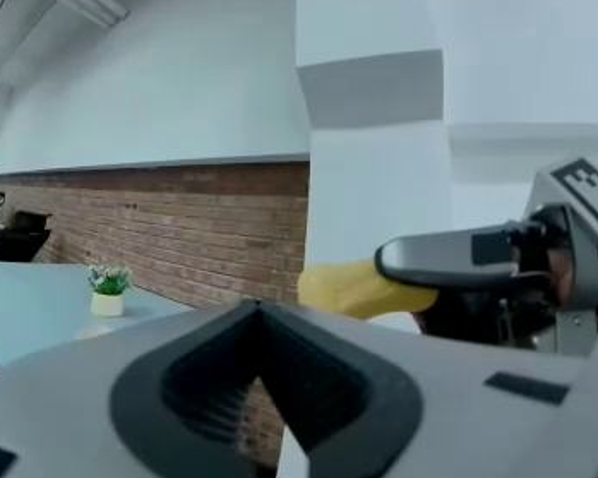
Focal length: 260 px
When point (57, 29) and point (254, 19) are compared by camera distance, the farther is point (57, 29).
From the viewpoint of this photo, point (333, 29) is 24 in away.
In this image, the depth of point (122, 107) is roughly 47 in.
In camera coordinates, point (293, 161) has a depth of 40 in.
Point (161, 249) sits 48 in from the camera.
Along the camera's viewing axis, point (79, 112) is 54 in out.
